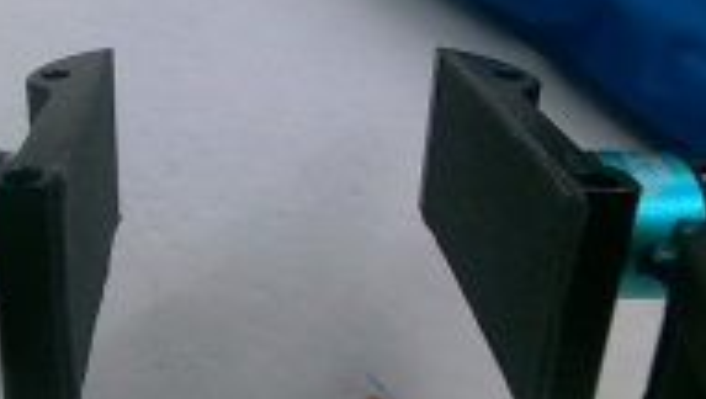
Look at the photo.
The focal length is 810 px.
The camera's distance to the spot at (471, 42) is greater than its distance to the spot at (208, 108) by 2.7 cm.
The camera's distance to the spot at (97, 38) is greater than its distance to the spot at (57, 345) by 6.2 cm.
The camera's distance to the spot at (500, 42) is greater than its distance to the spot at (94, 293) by 7.9 cm.
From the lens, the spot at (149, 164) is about 12.6 cm away.
